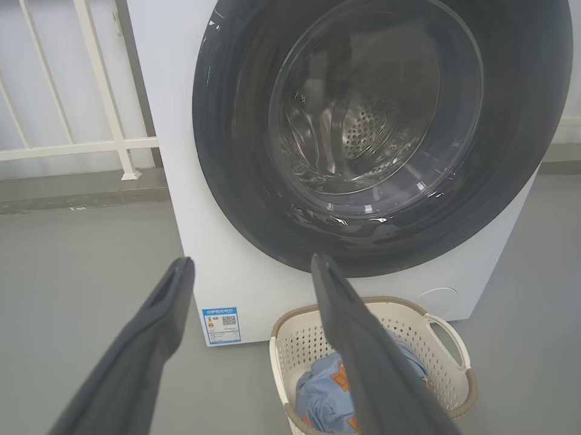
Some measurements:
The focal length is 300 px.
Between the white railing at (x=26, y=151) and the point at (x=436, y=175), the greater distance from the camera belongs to the white railing at (x=26, y=151).
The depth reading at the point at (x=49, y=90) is 956 mm.
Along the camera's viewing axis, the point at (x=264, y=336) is 619 mm out.
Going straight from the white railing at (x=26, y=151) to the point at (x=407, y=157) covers 1323 mm.
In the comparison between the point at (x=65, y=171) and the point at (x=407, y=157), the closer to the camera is the point at (x=407, y=157).
